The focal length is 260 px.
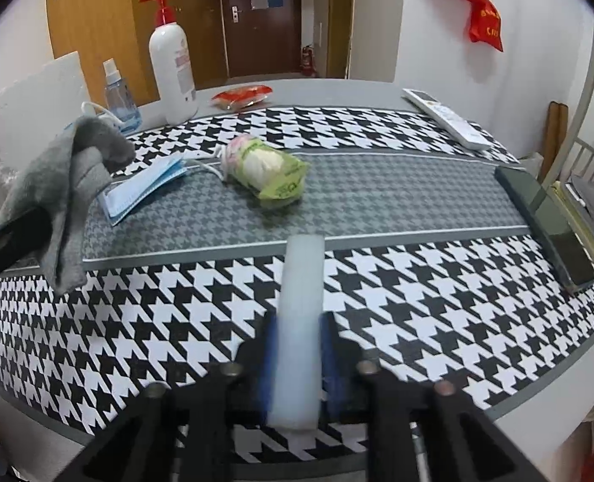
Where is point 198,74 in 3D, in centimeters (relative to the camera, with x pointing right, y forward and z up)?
(-87.8, 183.8, 150.5)

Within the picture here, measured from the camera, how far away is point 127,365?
0.109 meters

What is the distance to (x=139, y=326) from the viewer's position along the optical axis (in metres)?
0.125

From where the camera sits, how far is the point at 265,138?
0.841 ft

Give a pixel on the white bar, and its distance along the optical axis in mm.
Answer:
(300, 303), 123 mm

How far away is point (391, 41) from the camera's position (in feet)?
3.102

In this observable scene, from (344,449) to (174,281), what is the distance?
0.436ft

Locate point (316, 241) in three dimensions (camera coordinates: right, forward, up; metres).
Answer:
(0.012, 0.155, 0.000)

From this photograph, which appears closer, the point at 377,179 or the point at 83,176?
the point at 83,176

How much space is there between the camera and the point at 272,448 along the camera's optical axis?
0.288 feet

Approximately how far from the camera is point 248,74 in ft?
10.145

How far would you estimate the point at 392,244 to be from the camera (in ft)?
0.532

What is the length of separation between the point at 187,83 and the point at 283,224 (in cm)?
26.5

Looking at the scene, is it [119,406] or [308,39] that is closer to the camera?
[119,406]

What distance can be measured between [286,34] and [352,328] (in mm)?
3841

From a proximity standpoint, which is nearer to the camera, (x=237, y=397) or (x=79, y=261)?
(x=237, y=397)

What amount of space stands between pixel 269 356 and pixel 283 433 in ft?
0.151

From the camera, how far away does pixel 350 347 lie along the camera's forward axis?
0.304ft
